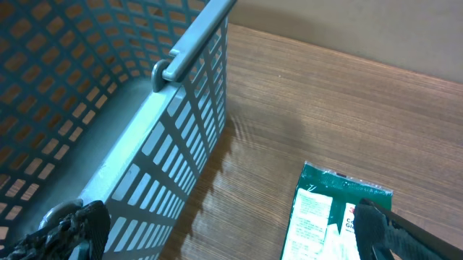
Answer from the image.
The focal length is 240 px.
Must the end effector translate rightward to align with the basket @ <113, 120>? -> no
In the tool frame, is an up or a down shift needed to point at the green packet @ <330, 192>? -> The gripper should go down.
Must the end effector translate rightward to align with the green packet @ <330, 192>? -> yes
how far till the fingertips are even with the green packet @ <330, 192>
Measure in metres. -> The green packet @ <330, 192> is 0.21 m ahead.
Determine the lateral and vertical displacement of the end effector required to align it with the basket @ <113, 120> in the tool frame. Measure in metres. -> It's 0.22 m left and 0.10 m down in the gripper's frame.
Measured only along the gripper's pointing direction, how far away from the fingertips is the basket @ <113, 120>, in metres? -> Around 0.33 m forward.
